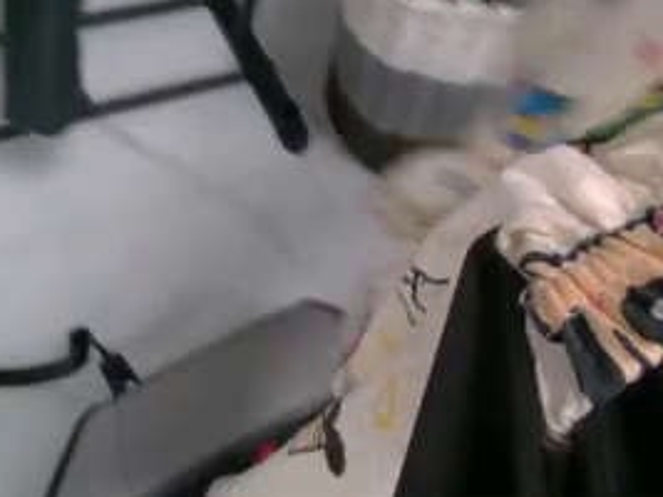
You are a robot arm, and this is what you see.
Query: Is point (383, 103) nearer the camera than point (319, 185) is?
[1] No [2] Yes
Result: 2
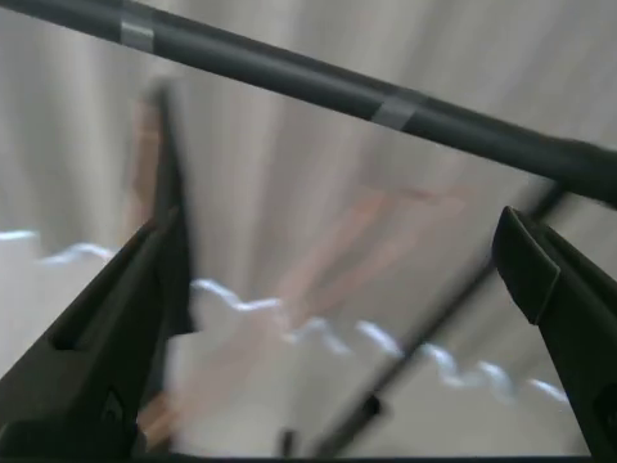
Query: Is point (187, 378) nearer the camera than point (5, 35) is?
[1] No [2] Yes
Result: 1
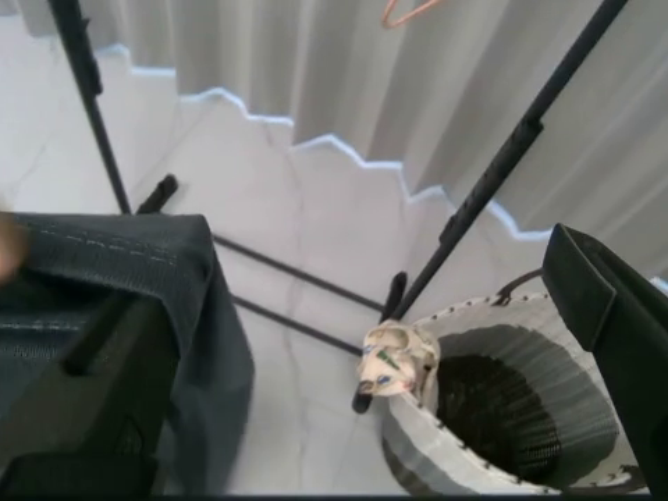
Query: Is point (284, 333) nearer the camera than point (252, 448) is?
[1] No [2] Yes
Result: 1
